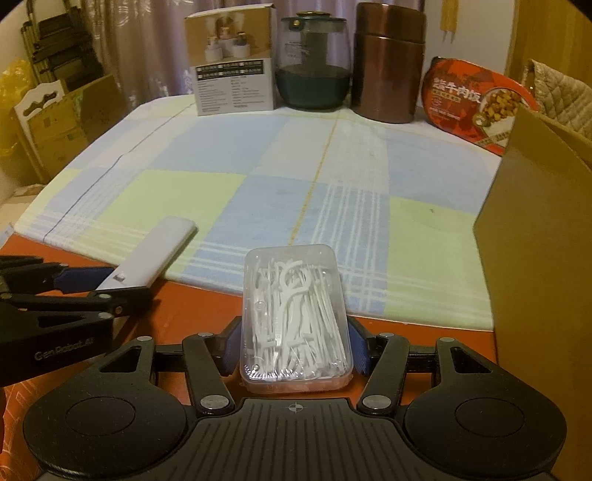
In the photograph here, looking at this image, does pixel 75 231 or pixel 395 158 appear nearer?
pixel 75 231

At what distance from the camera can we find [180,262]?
0.671ft

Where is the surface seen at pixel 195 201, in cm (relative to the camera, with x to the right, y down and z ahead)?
(-9.6, -5.4, 25.3)

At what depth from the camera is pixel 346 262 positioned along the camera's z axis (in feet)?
0.657

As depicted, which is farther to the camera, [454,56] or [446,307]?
[454,56]

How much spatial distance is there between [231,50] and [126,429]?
17.61 inches

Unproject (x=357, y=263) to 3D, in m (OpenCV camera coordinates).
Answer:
(0.046, 0.005, 0.200)

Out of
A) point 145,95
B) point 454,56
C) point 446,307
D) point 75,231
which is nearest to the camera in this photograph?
point 446,307

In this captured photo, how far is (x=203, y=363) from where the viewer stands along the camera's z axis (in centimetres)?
7.6

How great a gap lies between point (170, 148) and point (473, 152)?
434mm

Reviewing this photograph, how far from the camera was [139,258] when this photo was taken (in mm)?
190

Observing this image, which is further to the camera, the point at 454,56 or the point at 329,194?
the point at 454,56

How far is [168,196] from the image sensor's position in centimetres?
26.2

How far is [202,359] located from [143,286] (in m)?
0.119

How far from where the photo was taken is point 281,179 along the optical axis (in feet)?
0.892

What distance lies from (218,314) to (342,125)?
313 mm

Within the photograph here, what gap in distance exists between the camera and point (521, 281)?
130mm

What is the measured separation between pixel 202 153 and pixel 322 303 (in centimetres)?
27.2

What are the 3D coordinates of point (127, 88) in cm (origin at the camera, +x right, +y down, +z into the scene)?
(-99.6, -100.8, 120.5)

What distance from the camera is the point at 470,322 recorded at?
163 millimetres

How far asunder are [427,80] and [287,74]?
8.85 inches

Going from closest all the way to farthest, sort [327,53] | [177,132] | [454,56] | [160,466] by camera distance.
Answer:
[160,466] → [327,53] → [177,132] → [454,56]

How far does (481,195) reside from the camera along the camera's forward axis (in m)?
0.257
